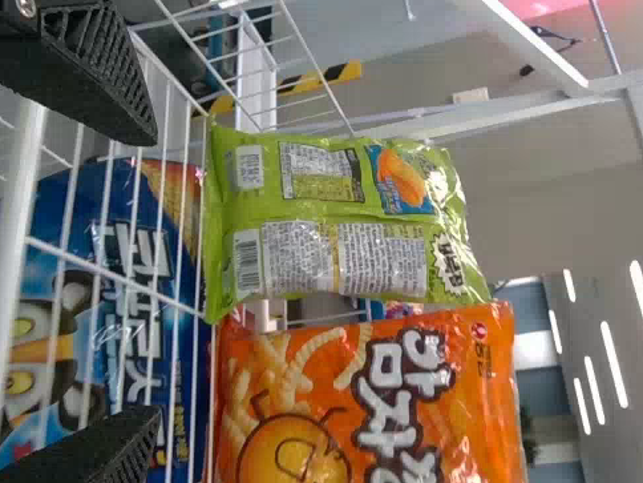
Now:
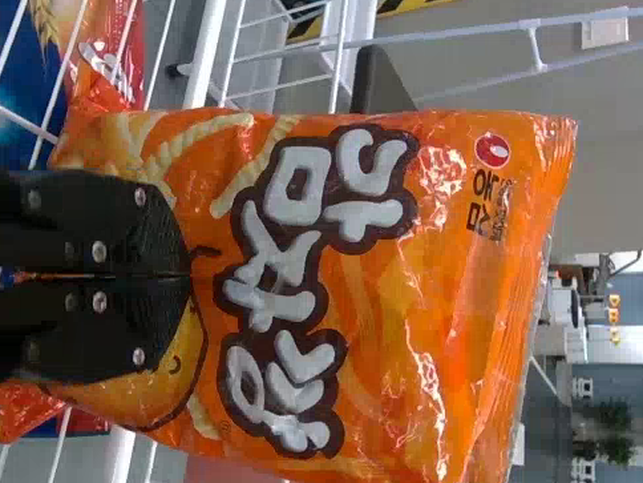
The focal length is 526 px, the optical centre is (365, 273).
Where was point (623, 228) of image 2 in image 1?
[507, 262]
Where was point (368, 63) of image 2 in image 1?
hidden
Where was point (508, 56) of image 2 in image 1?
hidden
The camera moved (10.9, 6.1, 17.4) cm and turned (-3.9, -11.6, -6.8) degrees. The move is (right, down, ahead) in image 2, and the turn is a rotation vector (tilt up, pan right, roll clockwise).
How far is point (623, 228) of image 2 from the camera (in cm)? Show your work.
Same point in image 1: (507, 262)
Lens distortion: small
Without the rotation = (507, 262) rotated by (3.9, 11.6, 6.8) degrees = (633, 249)
Shift in y = 249 - 228 = 21 px
Pixels from centre = 249 - 273 = -24 px
Depth = (focal length · move down - pixels from centre · move ahead) / shift = (526 · 6.1 - (-24) · 17.4) / 21 = (3208.6 - (-417.6)) / 21 = 3626.2 / 21 = 172.7 cm
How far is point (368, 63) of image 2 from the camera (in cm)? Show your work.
Same point in image 1: hidden, so can't triangulate
Estimated depth ≈ 101.3 cm
